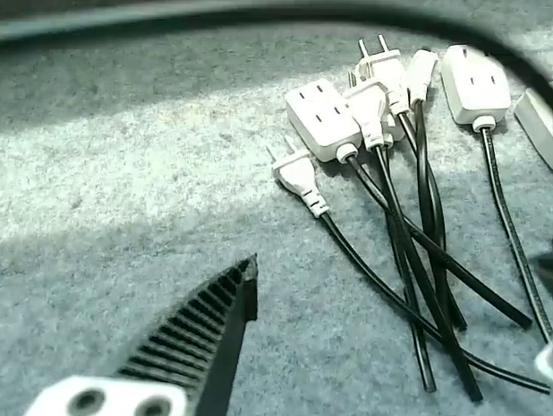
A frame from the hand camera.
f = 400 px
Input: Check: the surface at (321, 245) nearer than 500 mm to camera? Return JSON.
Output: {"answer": true}
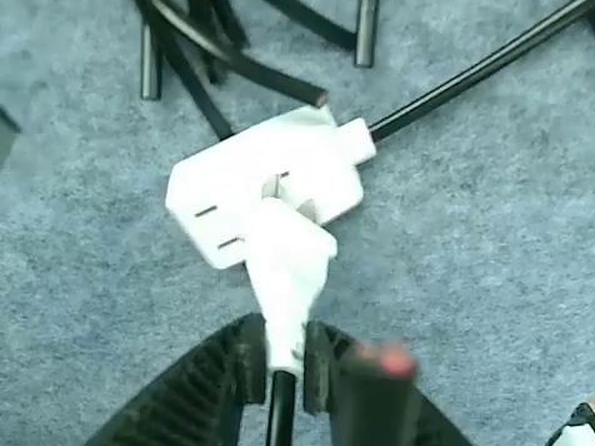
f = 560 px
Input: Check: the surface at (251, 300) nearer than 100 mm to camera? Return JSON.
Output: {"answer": false}
